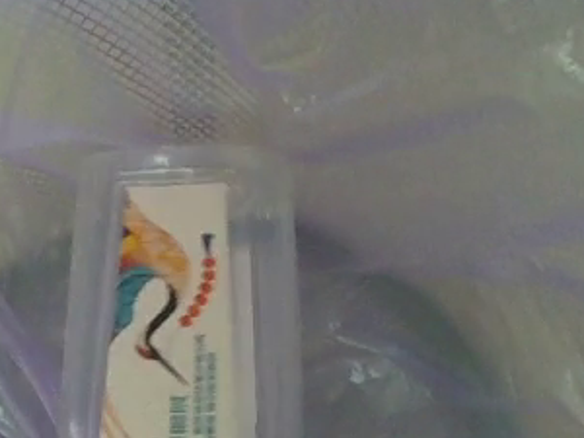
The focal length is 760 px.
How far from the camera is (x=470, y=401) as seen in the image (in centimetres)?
27.4

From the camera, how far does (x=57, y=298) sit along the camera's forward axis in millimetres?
265

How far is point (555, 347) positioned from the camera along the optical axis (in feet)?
0.92

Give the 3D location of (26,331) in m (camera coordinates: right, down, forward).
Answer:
(-0.094, 0.040, 0.260)

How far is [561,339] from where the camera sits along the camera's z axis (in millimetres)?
283

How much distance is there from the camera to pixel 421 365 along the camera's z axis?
27.6 centimetres

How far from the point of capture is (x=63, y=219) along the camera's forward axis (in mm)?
272

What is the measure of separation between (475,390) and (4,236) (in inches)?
7.03

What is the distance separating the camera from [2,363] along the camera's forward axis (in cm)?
25.7

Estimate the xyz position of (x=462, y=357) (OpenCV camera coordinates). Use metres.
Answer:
(0.060, 0.049, 0.278)

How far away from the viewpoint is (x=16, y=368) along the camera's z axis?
257mm
